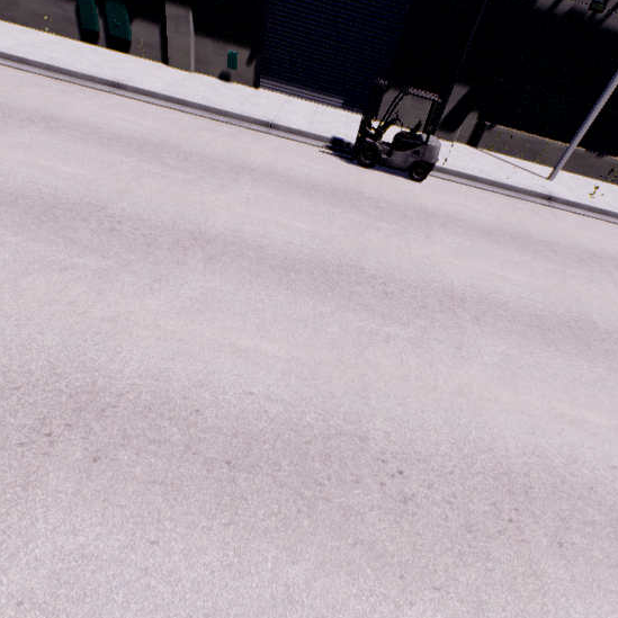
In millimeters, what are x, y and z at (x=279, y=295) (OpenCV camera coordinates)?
(-488, -208, 6033)

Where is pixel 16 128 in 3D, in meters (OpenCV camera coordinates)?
(-6.75, -4.12, 8.65)

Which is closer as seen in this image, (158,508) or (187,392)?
(158,508)

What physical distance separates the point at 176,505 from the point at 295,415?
1.59 metres

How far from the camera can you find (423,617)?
3044 millimetres

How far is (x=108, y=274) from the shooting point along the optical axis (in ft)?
18.3

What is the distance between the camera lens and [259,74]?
14953mm

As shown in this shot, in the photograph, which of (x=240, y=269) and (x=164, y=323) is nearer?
(x=164, y=323)

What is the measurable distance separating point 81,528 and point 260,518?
1557 millimetres

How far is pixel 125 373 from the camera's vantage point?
4.34 m

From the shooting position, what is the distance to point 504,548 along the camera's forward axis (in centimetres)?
363

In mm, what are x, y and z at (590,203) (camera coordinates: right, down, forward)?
(10071, -3750, 12987)

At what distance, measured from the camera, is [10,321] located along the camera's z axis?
4.58 m

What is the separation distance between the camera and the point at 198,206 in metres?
7.69

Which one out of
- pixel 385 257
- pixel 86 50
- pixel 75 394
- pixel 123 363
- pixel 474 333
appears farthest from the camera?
pixel 86 50

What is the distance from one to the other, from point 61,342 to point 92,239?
2368 millimetres

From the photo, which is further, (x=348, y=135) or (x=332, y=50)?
(x=332, y=50)

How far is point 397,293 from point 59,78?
12.7 meters

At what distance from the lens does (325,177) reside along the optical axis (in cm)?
1039

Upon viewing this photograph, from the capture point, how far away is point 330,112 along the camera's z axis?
49.3ft

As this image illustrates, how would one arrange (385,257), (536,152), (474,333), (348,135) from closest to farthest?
(474,333), (385,257), (348,135), (536,152)

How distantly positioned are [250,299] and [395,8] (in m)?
13.6

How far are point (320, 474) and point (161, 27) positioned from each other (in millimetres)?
17205
